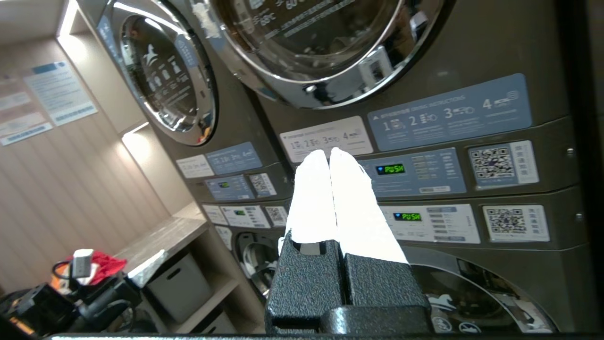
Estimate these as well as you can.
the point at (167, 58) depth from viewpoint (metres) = 1.01
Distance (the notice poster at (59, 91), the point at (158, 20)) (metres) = 1.03
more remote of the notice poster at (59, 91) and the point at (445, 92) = notice poster at (59, 91)
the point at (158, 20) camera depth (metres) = 0.93
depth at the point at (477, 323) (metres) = 0.80
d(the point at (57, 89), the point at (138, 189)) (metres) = 0.66
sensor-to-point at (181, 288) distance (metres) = 1.64
